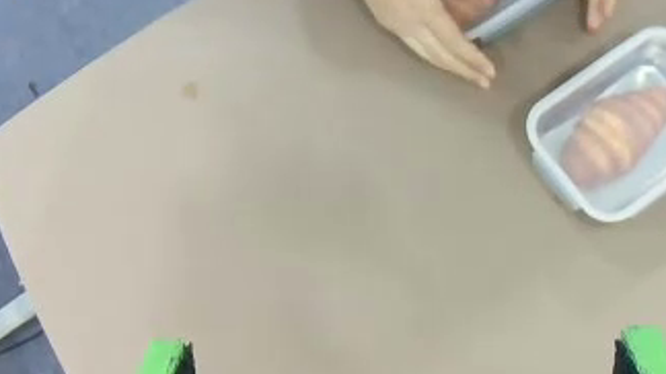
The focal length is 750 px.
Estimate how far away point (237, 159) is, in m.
0.728
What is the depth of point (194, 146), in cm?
73.3
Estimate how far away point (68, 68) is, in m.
1.770
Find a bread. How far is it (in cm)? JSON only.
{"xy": [615, 134], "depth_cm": 67.8}
